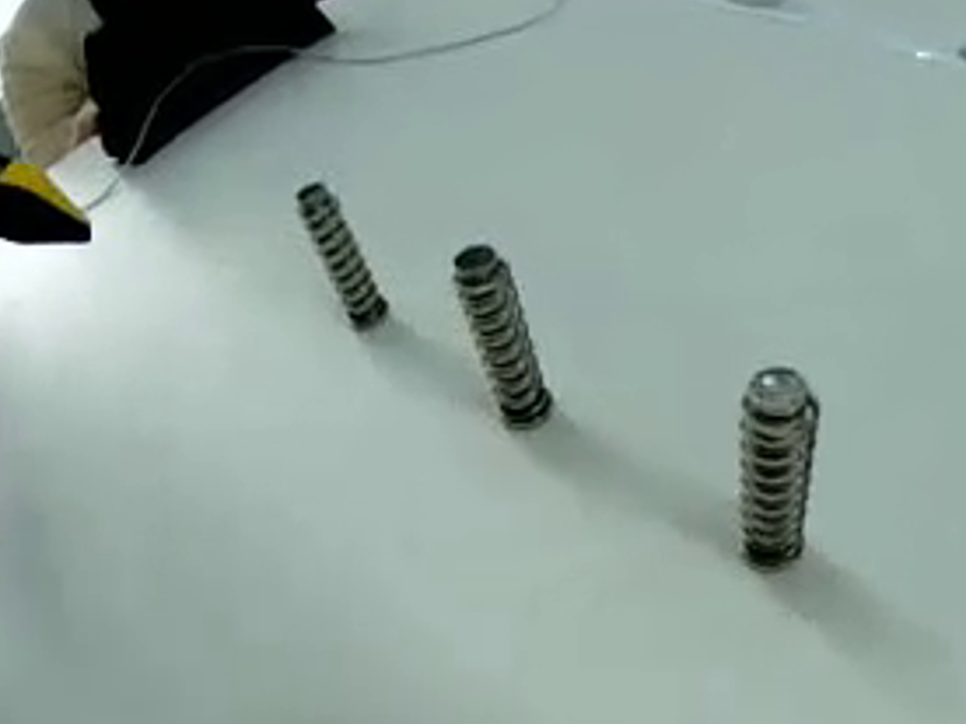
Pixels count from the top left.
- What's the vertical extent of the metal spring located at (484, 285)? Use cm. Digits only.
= 5.7
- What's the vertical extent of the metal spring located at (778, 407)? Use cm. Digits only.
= 5.7
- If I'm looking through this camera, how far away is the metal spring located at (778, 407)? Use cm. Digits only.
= 13.5
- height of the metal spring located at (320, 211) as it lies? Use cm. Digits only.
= 5.5
